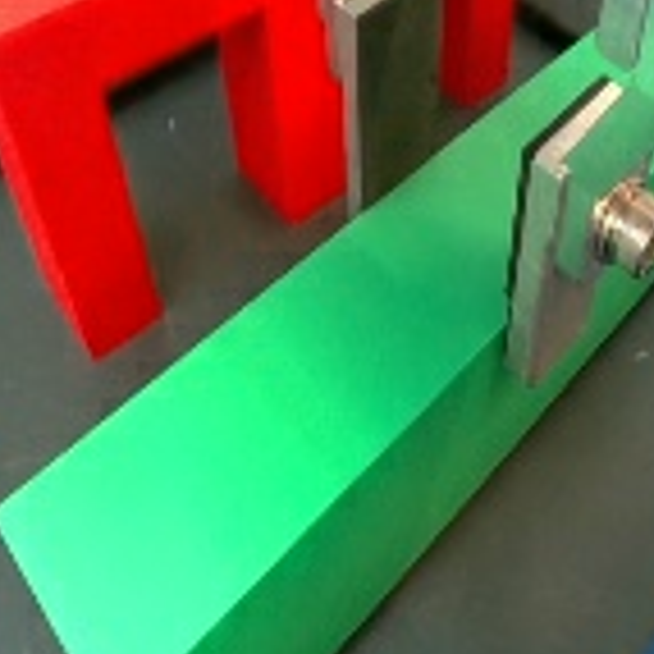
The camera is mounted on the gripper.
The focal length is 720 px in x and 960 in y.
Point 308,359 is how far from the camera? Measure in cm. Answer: 14.6 cm.
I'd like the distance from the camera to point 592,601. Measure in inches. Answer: 5.8 in.
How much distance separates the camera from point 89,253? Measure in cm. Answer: 18.1 cm.
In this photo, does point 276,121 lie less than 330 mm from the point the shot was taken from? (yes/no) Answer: Yes.
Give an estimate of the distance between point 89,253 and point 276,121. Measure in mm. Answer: 56 mm.
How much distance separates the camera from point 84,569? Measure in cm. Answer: 12.4 cm.
